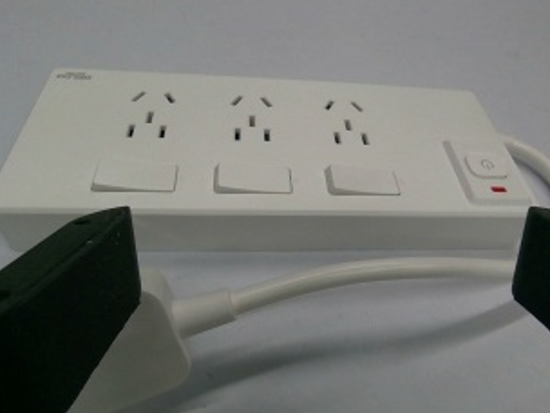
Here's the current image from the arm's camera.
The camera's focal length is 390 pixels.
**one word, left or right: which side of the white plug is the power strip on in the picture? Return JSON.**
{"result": "right"}

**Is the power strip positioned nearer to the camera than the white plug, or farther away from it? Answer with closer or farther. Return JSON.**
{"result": "farther"}

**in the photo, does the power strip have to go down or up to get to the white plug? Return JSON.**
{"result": "down"}

